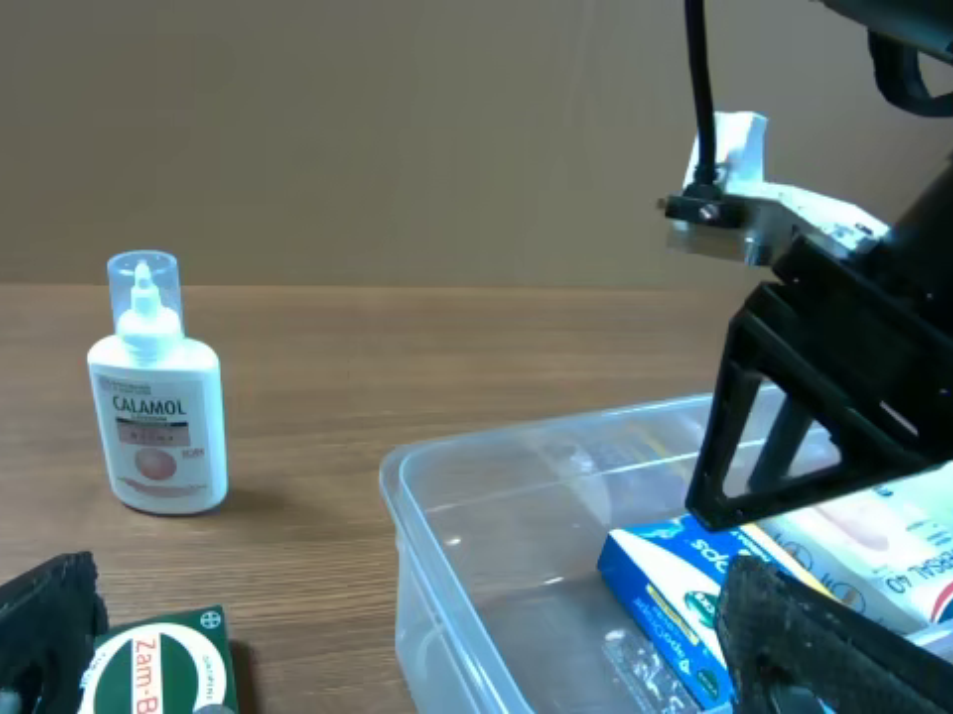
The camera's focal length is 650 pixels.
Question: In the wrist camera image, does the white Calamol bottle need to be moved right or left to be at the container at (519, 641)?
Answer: Right.

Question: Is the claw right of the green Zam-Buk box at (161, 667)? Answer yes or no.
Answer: Yes.

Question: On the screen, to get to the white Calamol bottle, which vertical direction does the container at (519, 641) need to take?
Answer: Up.

